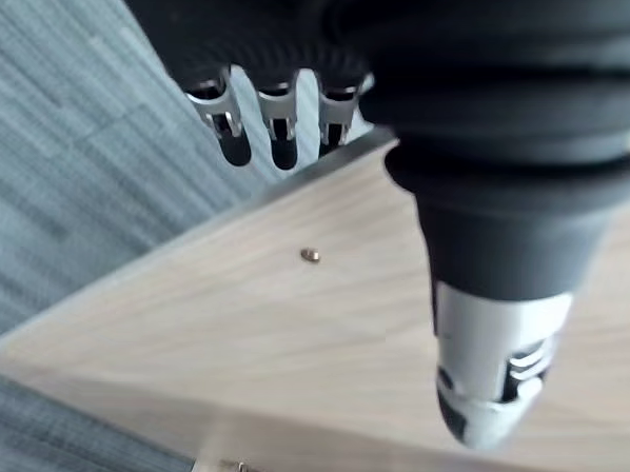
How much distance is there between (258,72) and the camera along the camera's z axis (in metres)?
0.08

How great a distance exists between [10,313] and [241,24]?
0.67m

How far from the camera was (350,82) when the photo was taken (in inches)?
5.84

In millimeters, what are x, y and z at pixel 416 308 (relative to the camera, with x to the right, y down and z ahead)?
(52, 37, 162)

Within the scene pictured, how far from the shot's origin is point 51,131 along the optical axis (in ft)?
2.07

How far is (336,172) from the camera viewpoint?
123mm

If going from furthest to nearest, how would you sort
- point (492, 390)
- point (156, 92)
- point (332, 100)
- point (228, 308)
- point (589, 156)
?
1. point (156, 92)
2. point (228, 308)
3. point (332, 100)
4. point (492, 390)
5. point (589, 156)

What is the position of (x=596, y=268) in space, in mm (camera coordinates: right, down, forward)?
(106, 12, 116)

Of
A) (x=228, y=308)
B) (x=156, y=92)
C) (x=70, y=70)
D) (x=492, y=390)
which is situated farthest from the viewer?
(x=156, y=92)

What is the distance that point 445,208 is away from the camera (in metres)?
0.06

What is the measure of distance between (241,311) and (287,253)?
7.4 cm

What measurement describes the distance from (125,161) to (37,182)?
0.565 ft

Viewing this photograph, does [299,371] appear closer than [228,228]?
No

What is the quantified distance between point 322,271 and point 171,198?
28.19 inches

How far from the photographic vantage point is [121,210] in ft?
2.25

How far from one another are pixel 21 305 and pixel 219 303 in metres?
0.51

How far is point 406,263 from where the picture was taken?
14.5cm

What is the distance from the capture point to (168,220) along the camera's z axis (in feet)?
2.49

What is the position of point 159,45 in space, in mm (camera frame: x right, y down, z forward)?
(-37, -45, 77)

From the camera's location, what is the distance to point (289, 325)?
0.692ft

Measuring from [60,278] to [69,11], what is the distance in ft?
2.01

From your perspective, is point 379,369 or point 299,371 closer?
point 379,369

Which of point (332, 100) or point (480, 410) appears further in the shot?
point (332, 100)
